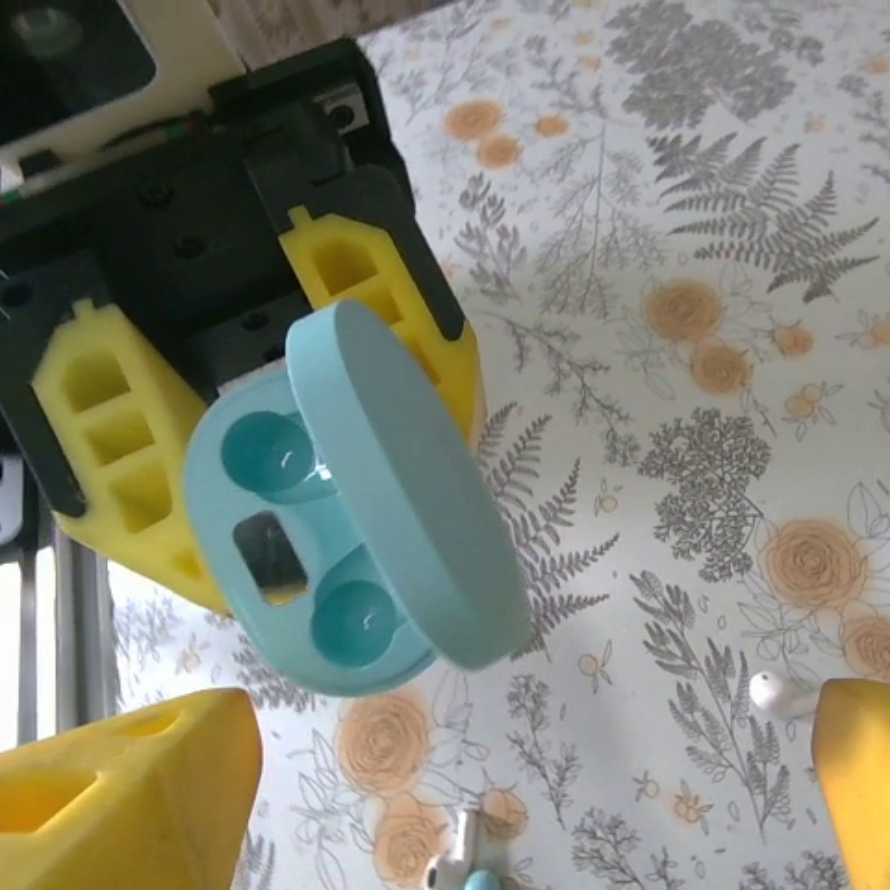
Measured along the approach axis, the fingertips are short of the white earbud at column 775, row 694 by 5.4 inches.
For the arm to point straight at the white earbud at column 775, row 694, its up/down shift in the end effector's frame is 5.1 inches down.
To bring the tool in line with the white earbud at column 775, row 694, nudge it right.
